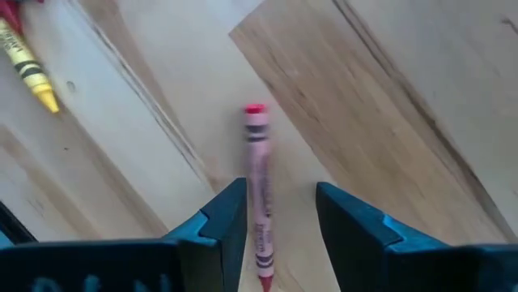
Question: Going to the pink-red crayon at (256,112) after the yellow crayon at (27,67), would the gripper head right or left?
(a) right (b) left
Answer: a

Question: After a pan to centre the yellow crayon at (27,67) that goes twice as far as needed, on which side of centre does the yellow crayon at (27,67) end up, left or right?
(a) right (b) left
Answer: a

